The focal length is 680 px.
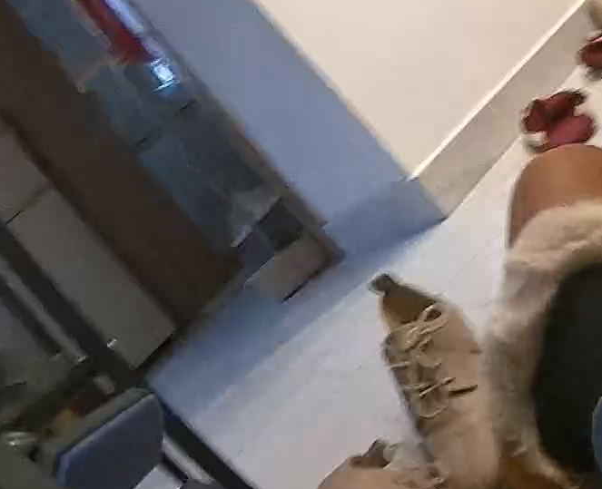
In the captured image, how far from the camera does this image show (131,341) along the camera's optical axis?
2752 millimetres

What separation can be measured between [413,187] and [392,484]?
2.790 feet

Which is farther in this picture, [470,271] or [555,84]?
[555,84]

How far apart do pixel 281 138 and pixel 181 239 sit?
4.897 feet

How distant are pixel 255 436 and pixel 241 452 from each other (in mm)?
31

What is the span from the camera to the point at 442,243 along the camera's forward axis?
107.4cm

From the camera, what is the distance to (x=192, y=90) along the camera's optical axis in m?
1.48

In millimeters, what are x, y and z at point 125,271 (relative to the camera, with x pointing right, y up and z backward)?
(-737, -112, -2778)

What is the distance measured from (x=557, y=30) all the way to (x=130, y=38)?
992 millimetres

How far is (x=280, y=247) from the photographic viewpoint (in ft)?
5.39

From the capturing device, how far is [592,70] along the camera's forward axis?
1.26m

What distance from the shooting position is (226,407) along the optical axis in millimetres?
1265

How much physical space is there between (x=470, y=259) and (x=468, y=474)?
1.585ft

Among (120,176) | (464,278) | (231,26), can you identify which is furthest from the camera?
(120,176)

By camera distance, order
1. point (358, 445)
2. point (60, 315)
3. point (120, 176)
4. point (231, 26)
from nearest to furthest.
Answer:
point (60, 315)
point (358, 445)
point (231, 26)
point (120, 176)

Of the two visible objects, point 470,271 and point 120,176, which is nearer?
point 470,271

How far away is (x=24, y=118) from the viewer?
8.488ft

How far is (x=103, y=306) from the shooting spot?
274.2cm

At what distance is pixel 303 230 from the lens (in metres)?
1.59

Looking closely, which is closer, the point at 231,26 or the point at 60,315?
the point at 60,315

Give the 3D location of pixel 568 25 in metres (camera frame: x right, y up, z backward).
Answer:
(0.610, 0.514, -1.426)

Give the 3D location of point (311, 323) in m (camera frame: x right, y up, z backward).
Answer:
(0.020, -0.152, -1.300)

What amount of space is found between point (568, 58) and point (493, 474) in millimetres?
1212
